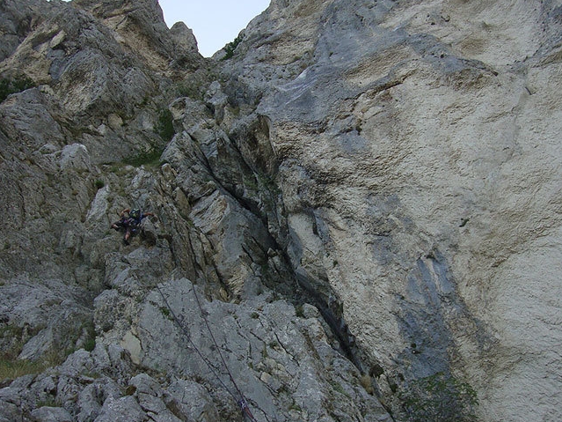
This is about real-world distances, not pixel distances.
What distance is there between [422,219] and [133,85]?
21391 mm

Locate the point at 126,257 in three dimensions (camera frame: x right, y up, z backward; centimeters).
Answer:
(-549, -166, -1487)

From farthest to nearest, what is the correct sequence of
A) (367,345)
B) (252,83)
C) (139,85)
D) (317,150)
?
(139,85) > (252,83) > (317,150) > (367,345)

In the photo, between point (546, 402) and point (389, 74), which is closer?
point (546, 402)

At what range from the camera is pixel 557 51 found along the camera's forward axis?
49.5 feet

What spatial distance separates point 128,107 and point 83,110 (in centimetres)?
289

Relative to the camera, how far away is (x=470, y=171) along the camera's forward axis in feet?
47.5

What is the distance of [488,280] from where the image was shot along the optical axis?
42.8 ft

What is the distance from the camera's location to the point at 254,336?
12995mm

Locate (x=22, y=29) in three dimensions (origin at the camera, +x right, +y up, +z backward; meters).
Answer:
(-19.54, 13.68, -32.08)

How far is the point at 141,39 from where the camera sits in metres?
33.9

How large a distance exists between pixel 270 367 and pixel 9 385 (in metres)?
6.41

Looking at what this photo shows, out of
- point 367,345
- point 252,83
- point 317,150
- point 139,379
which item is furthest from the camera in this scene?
point 252,83

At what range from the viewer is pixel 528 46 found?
53.6 ft

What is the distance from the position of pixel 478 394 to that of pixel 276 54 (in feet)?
66.7

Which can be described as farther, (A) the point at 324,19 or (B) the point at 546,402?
(A) the point at 324,19

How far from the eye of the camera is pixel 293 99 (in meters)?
18.4

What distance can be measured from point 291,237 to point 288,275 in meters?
1.82

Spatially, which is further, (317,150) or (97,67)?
(97,67)

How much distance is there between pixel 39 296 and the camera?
12.9 m

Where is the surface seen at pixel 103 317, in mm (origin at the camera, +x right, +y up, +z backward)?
(-5234, -3144, -12328)

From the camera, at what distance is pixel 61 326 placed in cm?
1198

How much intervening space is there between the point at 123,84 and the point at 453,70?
2013 centimetres
